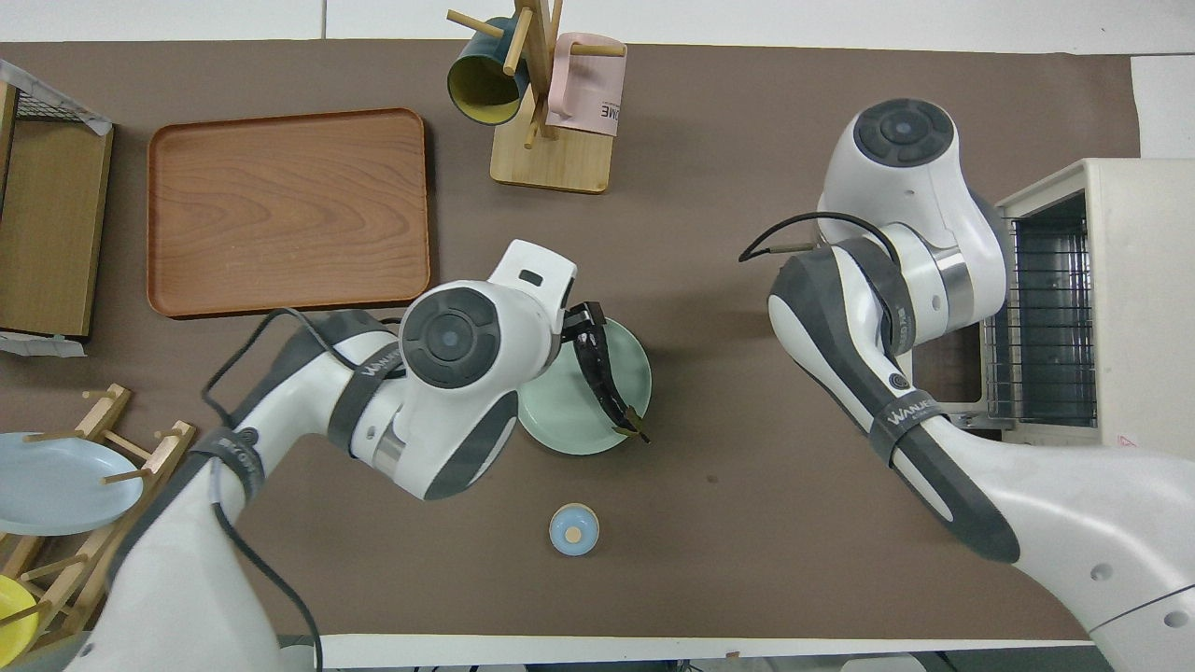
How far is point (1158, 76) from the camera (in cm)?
88.8
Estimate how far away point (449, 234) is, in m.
0.869
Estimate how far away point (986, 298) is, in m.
0.468
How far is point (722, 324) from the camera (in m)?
0.854
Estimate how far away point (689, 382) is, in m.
0.845
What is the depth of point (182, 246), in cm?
85.4
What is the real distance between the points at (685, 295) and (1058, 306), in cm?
48.2
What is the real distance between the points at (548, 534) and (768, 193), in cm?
54.2
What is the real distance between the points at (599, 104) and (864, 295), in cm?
37.0
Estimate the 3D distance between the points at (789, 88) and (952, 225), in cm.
50.0
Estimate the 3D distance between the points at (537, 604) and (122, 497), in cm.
51.9
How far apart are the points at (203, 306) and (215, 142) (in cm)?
22.8
